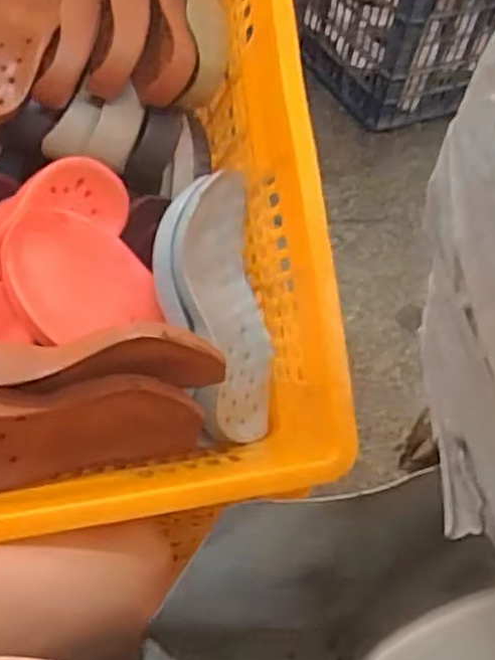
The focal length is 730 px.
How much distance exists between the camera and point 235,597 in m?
0.561

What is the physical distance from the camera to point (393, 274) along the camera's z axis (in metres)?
1.399

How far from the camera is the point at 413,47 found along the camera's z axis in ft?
4.850

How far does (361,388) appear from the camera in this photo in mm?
1236

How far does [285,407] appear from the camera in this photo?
711 mm

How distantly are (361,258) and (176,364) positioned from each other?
0.860 m

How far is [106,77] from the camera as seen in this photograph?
0.706 meters

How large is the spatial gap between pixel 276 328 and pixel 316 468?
17.1cm

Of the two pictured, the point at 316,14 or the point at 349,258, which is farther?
the point at 316,14

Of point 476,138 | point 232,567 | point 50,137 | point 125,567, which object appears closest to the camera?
point 476,138

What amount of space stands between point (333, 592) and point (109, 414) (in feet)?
0.761

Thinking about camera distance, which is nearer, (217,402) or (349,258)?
(217,402)

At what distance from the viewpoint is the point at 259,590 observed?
0.557 metres

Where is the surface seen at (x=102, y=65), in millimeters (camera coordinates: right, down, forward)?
(-144, -261, 699)

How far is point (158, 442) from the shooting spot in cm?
68.4

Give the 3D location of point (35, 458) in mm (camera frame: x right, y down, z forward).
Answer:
(-181, 109, 627)

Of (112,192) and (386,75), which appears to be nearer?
(112,192)

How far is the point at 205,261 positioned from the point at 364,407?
583 millimetres

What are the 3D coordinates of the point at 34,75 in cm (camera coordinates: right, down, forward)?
(-21.9, -26.1, 72.2)

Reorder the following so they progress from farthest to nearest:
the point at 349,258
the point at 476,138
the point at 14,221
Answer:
1. the point at 349,258
2. the point at 14,221
3. the point at 476,138

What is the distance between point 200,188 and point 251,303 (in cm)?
12.7

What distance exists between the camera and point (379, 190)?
1535 millimetres

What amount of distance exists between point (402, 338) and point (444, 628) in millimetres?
1074
